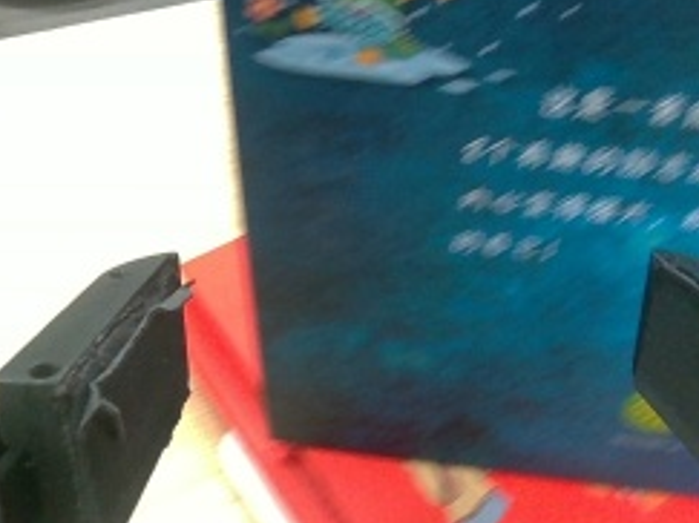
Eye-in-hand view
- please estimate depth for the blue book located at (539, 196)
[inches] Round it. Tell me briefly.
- Measured from the camera, the blue book located at (539, 196) is 5 in away.
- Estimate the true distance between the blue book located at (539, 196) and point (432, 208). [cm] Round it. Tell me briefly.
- From the blue book located at (539, 196) to point (432, 208) it is 2 cm.
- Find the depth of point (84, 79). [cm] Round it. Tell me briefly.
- Looking through the camera, point (84, 79) is about 37 cm away.
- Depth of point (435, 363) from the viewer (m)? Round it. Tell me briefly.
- Looking through the camera, point (435, 363) is about 0.15 m away.
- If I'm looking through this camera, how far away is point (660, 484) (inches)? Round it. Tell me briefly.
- Point (660, 484) has a depth from the camera of 7 in.
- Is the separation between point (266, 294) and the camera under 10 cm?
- Nope.
